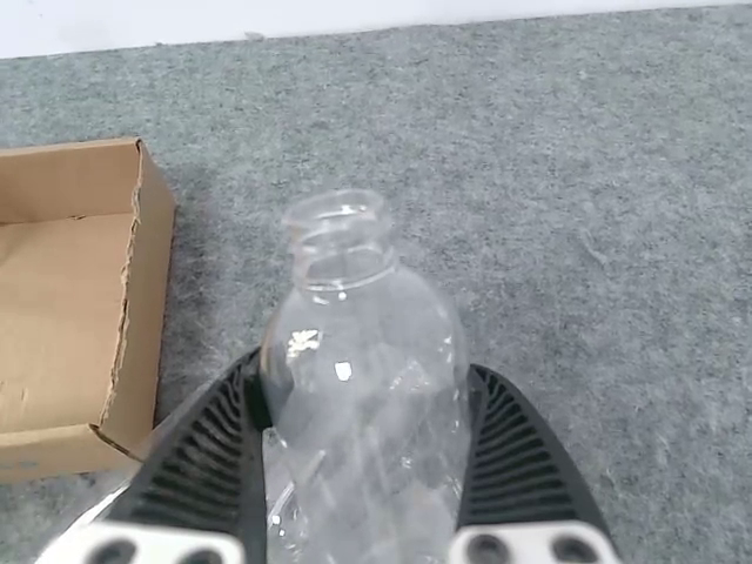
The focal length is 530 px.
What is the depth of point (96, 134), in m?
0.358
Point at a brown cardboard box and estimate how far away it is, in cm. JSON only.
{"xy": [87, 208], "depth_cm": 30.8}
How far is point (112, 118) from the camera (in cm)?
36.5
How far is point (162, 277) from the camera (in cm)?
28.3
